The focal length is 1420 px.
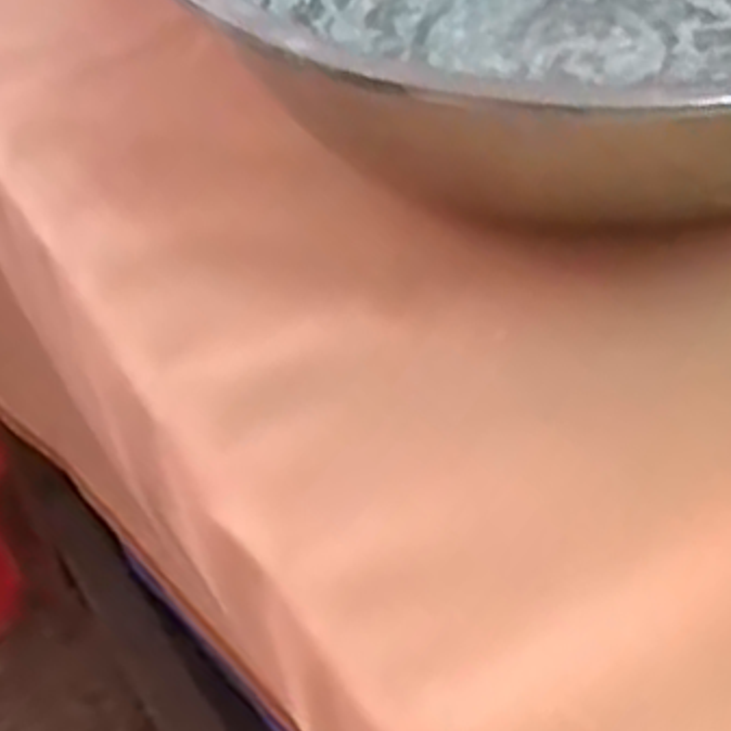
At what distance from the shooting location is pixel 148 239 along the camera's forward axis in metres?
0.52

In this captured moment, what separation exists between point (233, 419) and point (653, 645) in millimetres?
151

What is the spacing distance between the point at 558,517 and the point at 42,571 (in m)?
0.92

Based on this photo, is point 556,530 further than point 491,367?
No

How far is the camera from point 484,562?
40.6 cm

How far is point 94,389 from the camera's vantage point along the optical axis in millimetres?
502

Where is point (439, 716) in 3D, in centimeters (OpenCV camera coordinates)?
(2.0, 9.2, 37.6)

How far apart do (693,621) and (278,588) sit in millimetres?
118

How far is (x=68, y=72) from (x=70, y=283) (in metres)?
0.11

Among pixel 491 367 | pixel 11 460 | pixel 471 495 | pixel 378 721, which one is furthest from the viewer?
pixel 11 460

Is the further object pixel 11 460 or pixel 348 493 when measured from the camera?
pixel 11 460

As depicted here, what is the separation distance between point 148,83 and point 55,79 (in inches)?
1.67

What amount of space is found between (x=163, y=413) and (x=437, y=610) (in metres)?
0.12

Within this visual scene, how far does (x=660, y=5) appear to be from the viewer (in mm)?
597

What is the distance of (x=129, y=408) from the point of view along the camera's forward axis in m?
0.49

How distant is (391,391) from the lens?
18.07 inches

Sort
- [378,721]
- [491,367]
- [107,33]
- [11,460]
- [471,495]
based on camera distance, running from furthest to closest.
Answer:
[11,460]
[107,33]
[491,367]
[471,495]
[378,721]

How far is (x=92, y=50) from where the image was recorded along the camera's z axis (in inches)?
22.96

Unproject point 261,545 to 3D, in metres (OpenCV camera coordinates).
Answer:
(-0.030, 0.053, 0.426)

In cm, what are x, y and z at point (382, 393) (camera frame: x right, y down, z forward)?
(0.6, 0.9, 45.7)

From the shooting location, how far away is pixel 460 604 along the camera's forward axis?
1.303ft

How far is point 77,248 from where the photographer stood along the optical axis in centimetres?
52.1
